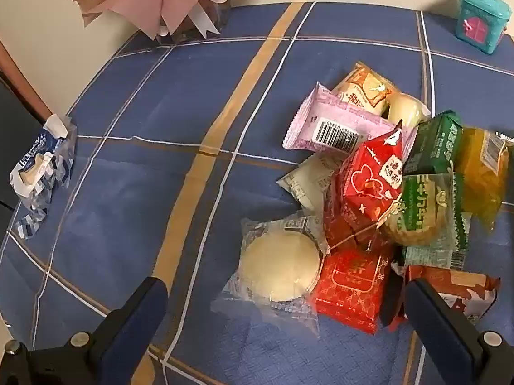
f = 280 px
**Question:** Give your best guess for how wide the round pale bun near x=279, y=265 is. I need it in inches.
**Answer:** 2 inches

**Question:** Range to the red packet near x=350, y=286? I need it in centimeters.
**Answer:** 20 centimeters

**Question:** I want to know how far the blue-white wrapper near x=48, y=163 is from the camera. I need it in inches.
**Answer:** 11 inches

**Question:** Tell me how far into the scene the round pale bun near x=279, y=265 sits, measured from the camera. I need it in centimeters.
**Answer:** 19 centimeters

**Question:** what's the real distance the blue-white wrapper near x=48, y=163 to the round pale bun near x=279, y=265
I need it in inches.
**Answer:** 14 inches

